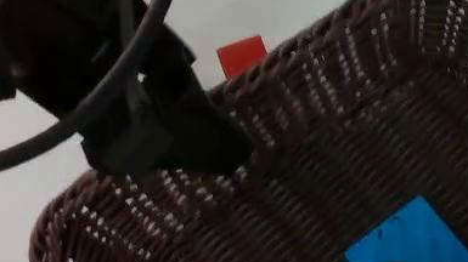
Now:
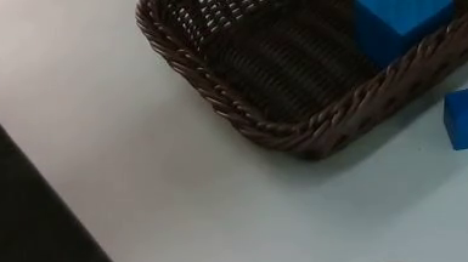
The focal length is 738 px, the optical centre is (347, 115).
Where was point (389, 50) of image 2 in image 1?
out of view
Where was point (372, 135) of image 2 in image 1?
out of view
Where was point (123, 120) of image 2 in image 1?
out of view
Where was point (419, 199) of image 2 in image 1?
out of view
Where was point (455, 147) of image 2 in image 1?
out of view
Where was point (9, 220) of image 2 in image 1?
out of view
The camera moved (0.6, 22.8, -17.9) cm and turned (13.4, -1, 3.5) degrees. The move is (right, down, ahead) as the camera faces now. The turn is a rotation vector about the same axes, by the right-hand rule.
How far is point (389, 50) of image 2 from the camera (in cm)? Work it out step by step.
Match in image 1: out of view, so can't triangulate
Depth by eye ≈ 51.1 cm
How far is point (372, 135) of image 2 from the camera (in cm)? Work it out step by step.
Match in image 1: out of view, so can't triangulate
Depth by eye ≈ 51.4 cm
